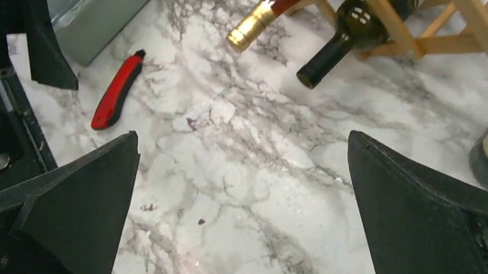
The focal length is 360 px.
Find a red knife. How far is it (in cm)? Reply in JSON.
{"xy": [108, 113], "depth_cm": 56.9}
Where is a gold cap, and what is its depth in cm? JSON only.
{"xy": [262, 15], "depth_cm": 42.7}
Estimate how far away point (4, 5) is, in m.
0.359
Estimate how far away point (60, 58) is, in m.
0.362
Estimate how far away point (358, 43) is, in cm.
44.7
